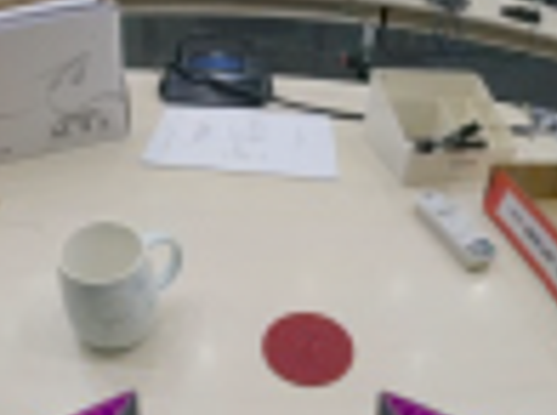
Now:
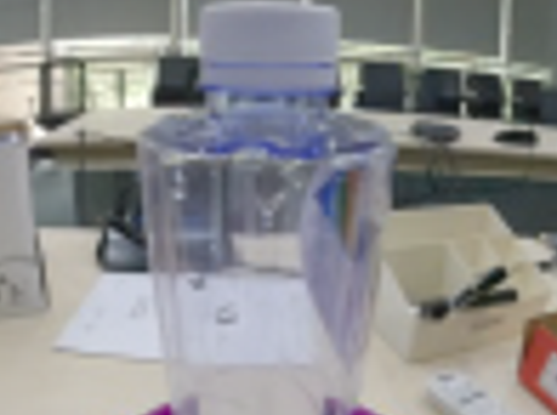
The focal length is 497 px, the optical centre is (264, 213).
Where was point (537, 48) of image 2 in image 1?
out of view
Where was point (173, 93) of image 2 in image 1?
out of view
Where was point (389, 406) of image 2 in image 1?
[387, 212]
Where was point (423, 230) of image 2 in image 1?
[421, 87]
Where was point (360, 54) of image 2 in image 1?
out of view
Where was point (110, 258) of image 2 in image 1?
[171, 93]
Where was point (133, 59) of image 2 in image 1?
out of view
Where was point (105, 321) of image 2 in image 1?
[176, 143]
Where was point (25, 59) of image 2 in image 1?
out of view
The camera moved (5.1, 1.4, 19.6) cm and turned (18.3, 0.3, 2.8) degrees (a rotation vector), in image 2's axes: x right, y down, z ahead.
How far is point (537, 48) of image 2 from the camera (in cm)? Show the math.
Match in image 1: out of view, so can't triangulate
Depth ≈ 570.0 cm
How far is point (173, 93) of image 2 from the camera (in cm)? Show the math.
Match in image 1: out of view, so can't triangulate
Depth ≈ 445.2 cm
